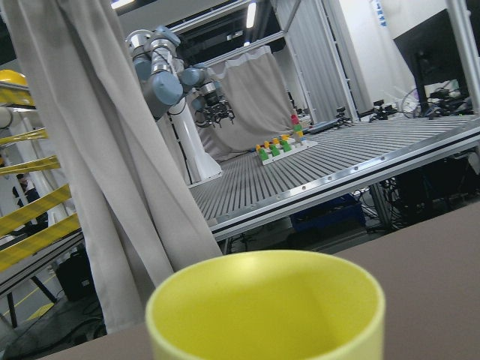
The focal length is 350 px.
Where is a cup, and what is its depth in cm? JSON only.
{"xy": [275, 304], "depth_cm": 15.2}
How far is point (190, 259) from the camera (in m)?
0.972
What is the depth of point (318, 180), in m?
1.025
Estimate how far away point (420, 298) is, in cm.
29.1
